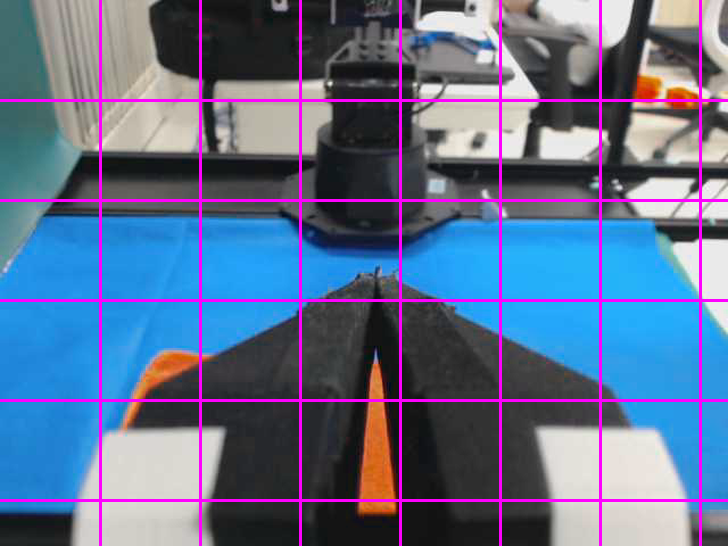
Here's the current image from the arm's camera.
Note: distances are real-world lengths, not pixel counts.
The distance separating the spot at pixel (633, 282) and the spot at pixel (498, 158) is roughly 309 millimeters.
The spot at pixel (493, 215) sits 844 millimeters from the camera.
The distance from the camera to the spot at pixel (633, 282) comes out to 727 millimeters.
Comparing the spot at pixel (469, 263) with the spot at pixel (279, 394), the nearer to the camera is the spot at pixel (279, 394).
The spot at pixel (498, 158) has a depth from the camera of 976 millimeters.
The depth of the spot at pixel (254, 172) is 954 millimeters.
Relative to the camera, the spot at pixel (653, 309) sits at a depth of 685 millimeters.
